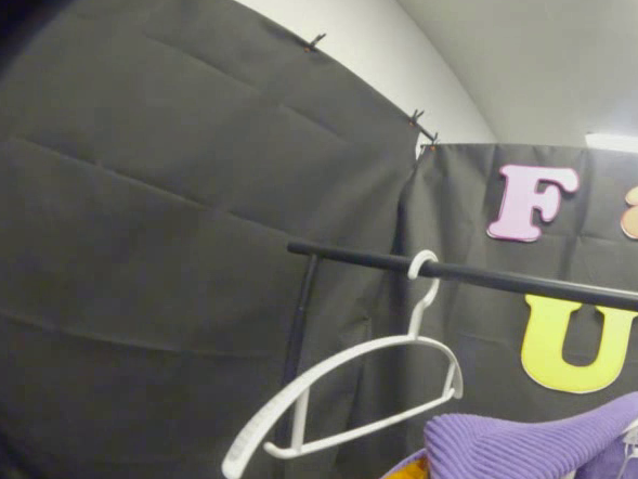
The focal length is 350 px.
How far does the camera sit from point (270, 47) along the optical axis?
989 mm

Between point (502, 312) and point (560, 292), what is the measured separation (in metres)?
0.730

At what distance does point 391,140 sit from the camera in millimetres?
1363

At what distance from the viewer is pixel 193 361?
2.489 ft

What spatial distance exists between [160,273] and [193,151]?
347 millimetres

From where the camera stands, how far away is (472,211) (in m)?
1.121

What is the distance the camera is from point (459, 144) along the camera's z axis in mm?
1348

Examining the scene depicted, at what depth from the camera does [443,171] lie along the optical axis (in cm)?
130.4

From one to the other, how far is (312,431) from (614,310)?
0.940m

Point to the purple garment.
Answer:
(506, 463)

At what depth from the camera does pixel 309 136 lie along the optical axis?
1.091m

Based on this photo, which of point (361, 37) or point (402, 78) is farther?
point (402, 78)

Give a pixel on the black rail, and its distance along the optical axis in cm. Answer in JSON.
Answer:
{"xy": [593, 292], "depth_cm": 20.2}

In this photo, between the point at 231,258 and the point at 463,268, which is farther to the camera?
the point at 231,258

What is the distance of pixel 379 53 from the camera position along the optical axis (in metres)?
1.764

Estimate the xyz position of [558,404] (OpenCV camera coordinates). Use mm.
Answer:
(549, 458, 593)

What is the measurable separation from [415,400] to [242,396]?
0.477m

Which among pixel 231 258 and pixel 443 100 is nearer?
pixel 231 258

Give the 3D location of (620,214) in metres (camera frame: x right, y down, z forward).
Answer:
(0.901, -0.124, 0.763)
